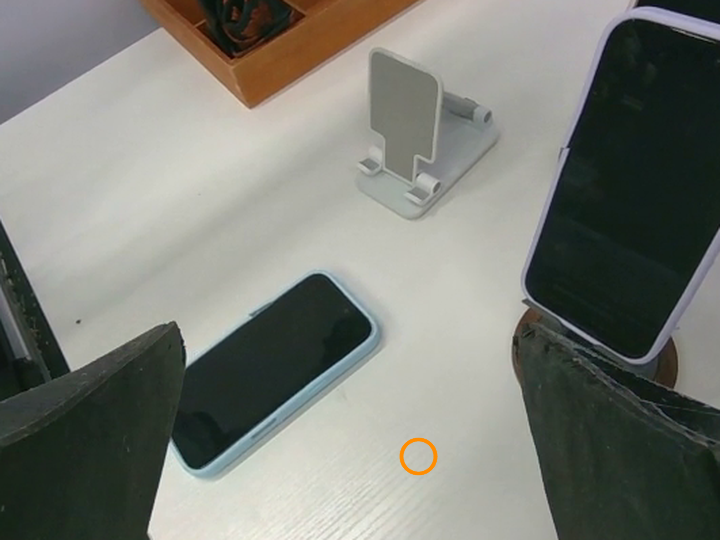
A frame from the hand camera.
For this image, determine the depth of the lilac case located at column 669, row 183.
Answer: about 23.6 cm
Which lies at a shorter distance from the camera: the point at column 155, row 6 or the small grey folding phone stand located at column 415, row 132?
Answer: the small grey folding phone stand located at column 415, row 132
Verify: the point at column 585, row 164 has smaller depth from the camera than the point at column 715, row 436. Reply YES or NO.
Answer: NO
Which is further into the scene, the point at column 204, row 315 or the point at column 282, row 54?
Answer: the point at column 282, row 54
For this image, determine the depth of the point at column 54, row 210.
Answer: about 52.5 cm
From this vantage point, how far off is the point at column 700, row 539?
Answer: about 7.1 cm
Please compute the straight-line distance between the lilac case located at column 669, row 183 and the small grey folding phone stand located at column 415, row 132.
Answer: about 20.2 cm
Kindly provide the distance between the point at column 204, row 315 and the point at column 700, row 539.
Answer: about 38.9 cm
